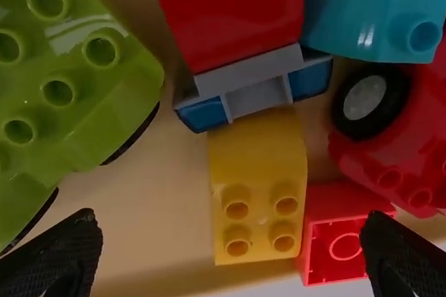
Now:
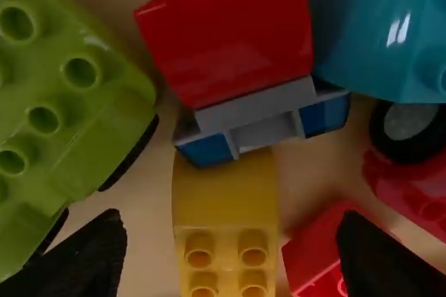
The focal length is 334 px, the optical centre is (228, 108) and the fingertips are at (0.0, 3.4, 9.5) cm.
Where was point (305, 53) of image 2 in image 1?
[297, 19]
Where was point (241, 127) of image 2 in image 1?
[237, 91]
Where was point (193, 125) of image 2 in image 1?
[190, 91]
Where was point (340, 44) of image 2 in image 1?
[324, 14]
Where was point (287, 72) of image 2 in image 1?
[280, 38]
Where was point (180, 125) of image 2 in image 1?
[178, 92]
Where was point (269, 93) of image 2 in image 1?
[263, 58]
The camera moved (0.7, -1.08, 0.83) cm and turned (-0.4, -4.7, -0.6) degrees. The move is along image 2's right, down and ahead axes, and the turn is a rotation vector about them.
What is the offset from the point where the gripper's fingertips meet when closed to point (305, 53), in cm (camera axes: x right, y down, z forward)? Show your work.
Match in image 1: (297, 19)
Lens distortion: small
Corrected for the turn = (297, 19) rotated by (0.4, 4.7, 0.6) degrees = (327, 16)
Parallax in y = 16 - 53 = -37 px
Pixels from centre = 16 - 108 = -92 px
Depth = (focal length · move down - pixels from centre · move ahead) / parallax = (334 · (-1.08) - (-92) · 0.83) / (-37) = (-360.72 - (-76.36)) / (-37) = -284.36 / (-37) = 7.7 cm
Right of the camera = (x - centre x) · depth / focal length = (305 - 228) · 7.7 / 334 = 1.8 cm
Down from the camera = (y - centre y) · depth / focal length = (53 - 108) · 7.7 / 334 = -1.3 cm
From the fingertips = (right, down, depth) - fingertips = (1.8, -1.3, 7.7) - (0.0, 3.4, 9.5) = (1.8, -4.7, -1.8) cm
If I closed now, would that point be between the fingertips? no
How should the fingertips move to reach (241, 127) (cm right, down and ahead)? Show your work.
Match in image 1: (237, 91)
Lens distortion: small
Corrected for the turn = (237, 91) rotated by (0.4, 4.7, 0.6) degrees = (265, 89)
Parallax in y = 89 - 127 = -38 px
Pixels from centre = 89 - 108 = -19 px
Depth = (focal length · move down - pixels from centre · move ahead) / parallax = (334 · (-1.08) - (-19) · 0.83) / (-38) = (-360.72 - (-15.77)) / (-38) = -344.95 / (-38) = 9.1 cm
Right of the camera = (x - centre x) · depth / focal length = (241 - 228) · 9.1 / 334 = 0.4 cm
Down from the camera = (y - centre y) · depth / focal length = (127 - 108) · 9.1 / 334 = 0.5 cm
From the fingertips = (right, down, depth) - fingertips = (0.4, 0.5, 9.1) - (0.0, 3.4, 9.5) = (0.4, -2.9, -0.4) cm
If I closed now, would that point be between the fingertips? no
